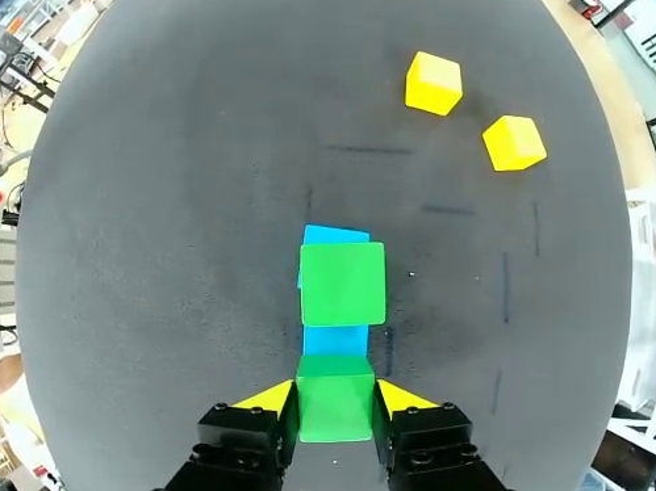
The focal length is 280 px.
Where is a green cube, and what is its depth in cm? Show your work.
Pixel: (343, 276)
Endpoints: (302, 286), (385, 283)
Apparent size = √((385 − 302)² + (286 − 283)²) = 83 px
Real size ≈ 2.9 cm
Distance from the camera = focal length × real size / apparent size = 280 × 2.9 / 83 = 9.8 cm
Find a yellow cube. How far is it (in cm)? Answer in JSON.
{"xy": [513, 141], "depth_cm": 13.4}
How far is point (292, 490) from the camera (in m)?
0.157
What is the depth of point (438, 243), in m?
0.158
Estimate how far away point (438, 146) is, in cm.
15.7
